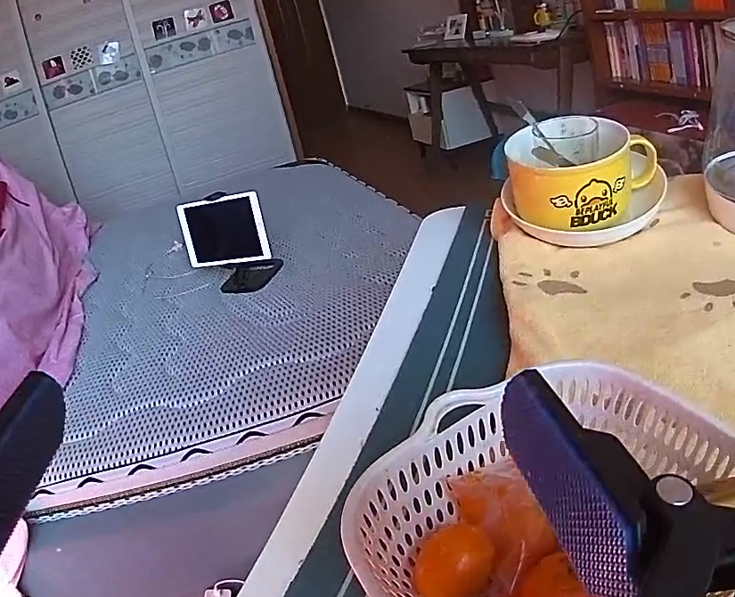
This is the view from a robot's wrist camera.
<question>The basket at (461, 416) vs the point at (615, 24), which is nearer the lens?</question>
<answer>the basket at (461, 416)</answer>
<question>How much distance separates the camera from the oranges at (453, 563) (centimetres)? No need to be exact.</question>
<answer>Close to 23 centimetres.</answer>
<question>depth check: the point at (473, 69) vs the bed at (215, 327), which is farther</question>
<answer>The point at (473, 69) is further away.</answer>
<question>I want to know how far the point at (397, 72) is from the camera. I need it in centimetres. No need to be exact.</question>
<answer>That's 397 centimetres.</answer>
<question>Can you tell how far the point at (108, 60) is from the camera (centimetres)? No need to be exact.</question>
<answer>Approximately 296 centimetres.</answer>
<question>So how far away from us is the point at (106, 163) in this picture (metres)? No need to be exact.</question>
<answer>3.18 metres or so.</answer>
